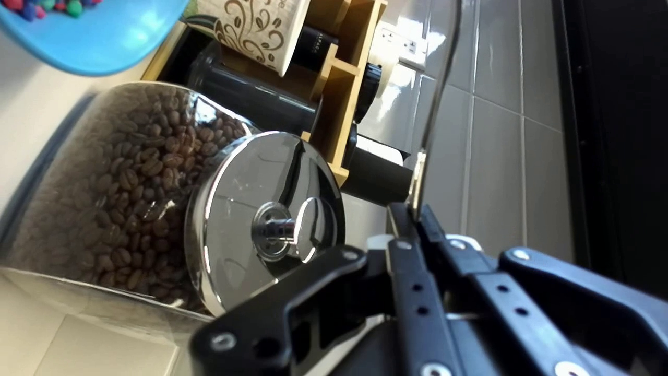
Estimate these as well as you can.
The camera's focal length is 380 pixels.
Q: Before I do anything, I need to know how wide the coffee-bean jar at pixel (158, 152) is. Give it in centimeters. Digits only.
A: 12.5
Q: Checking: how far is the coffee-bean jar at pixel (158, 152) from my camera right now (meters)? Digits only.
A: 0.216
